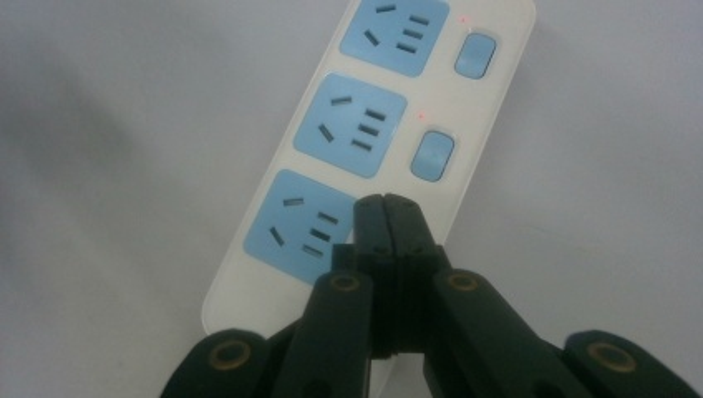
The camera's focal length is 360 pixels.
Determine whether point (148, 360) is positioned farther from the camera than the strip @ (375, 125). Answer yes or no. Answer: yes
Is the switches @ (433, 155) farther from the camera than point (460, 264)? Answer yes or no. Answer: no
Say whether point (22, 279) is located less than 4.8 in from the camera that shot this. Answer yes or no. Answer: no
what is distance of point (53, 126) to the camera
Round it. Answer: 18 cm
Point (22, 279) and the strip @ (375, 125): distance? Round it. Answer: 18 cm
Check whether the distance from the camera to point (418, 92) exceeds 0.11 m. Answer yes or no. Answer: yes
